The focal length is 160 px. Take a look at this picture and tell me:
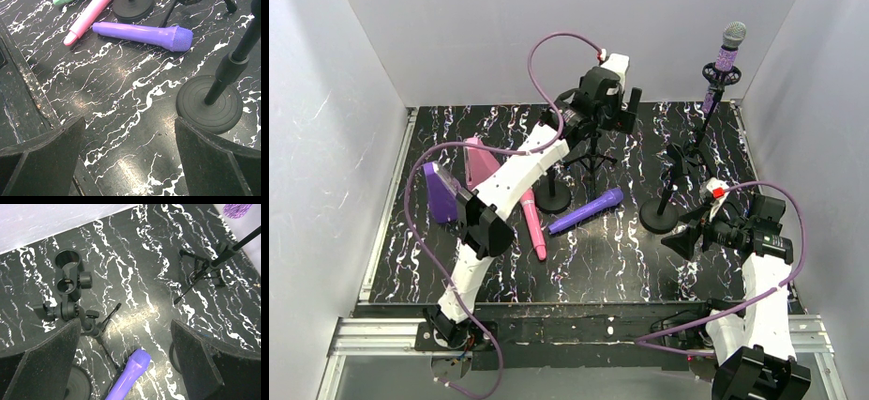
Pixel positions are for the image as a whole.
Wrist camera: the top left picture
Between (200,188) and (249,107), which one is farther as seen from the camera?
(249,107)

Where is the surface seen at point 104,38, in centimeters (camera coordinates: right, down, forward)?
(-6.6, -15.3, 39.9)

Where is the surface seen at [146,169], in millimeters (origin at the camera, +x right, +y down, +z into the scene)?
(27, 121, 276)

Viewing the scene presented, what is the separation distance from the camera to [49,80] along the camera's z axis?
39.2 centimetres

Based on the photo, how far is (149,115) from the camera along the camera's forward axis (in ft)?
1.007

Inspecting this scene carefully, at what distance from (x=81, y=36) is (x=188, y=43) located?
0.893 ft

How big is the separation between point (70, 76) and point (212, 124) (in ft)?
1.051

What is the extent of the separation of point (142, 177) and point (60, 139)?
21.6cm

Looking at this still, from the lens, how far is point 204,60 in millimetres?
320

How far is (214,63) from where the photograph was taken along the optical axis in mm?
314

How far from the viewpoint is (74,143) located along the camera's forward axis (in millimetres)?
122

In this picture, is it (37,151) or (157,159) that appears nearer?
(37,151)

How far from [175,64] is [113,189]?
267mm

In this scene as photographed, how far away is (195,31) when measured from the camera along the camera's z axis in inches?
13.69

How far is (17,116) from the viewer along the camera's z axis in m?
0.378

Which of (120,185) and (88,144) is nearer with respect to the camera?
(120,185)

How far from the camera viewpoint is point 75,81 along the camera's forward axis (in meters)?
0.373
